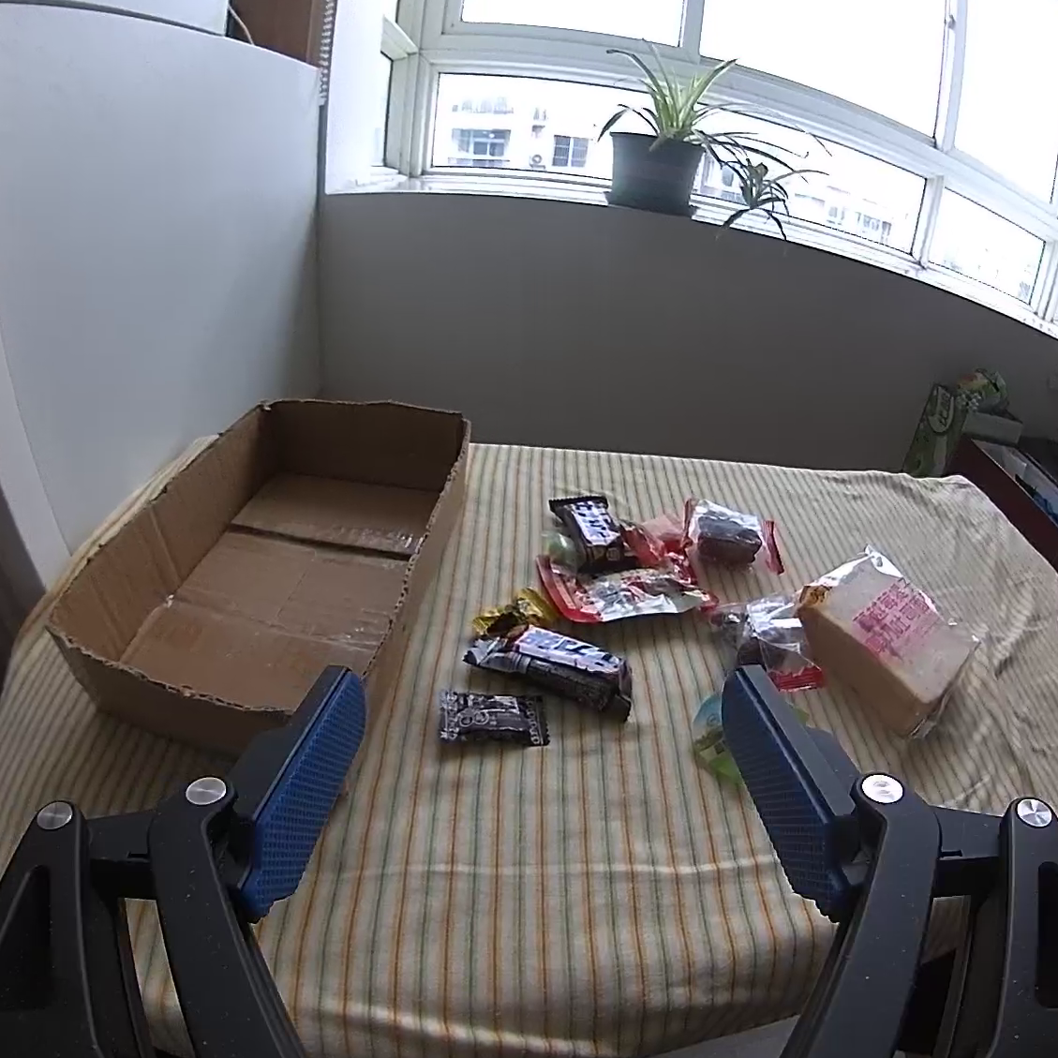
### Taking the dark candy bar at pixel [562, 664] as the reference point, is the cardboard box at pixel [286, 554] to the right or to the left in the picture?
left

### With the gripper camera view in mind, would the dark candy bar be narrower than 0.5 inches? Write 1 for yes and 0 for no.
0

